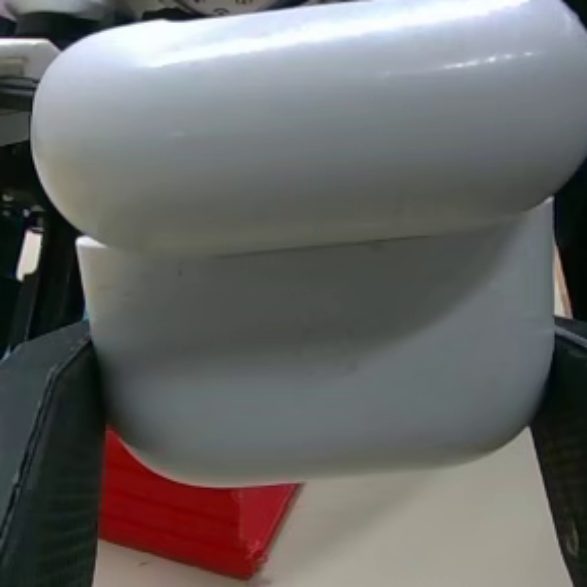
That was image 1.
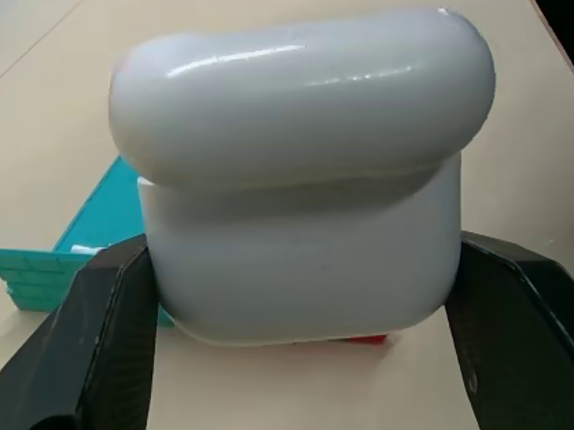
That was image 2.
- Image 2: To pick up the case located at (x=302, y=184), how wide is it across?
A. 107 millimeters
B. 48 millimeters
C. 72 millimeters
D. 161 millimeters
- B
